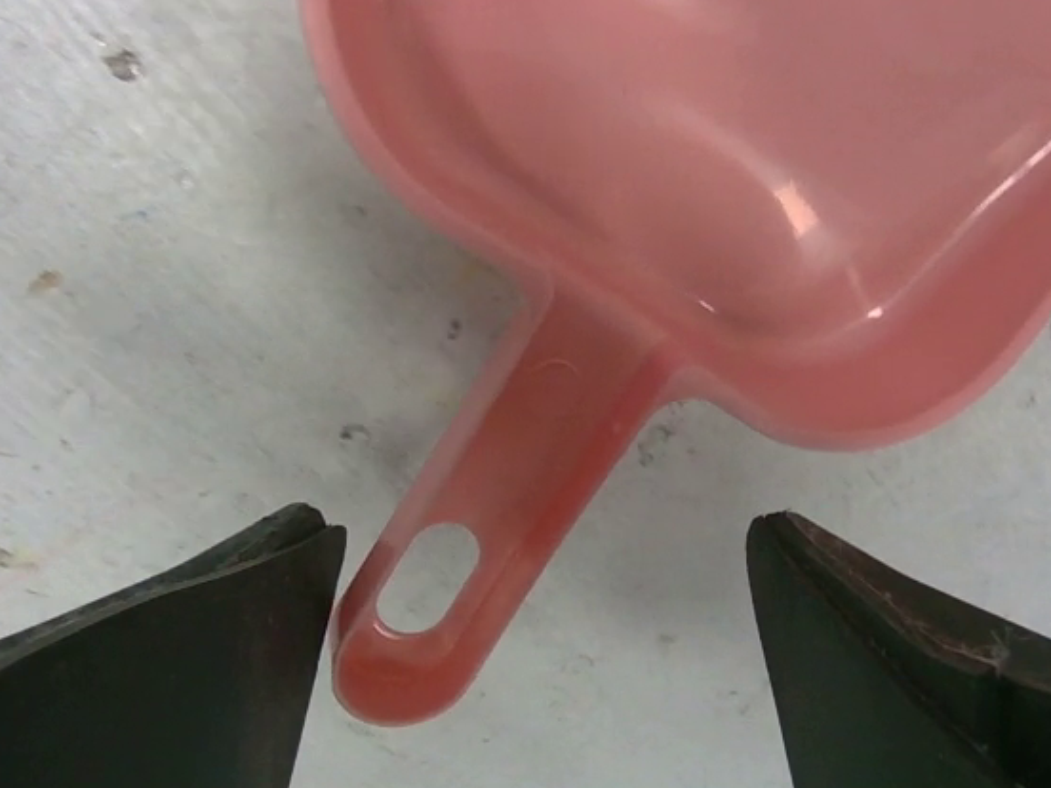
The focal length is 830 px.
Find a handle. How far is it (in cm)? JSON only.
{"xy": [570, 389], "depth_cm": 13.6}
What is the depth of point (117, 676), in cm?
7.4
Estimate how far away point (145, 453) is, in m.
0.168
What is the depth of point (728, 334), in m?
0.168
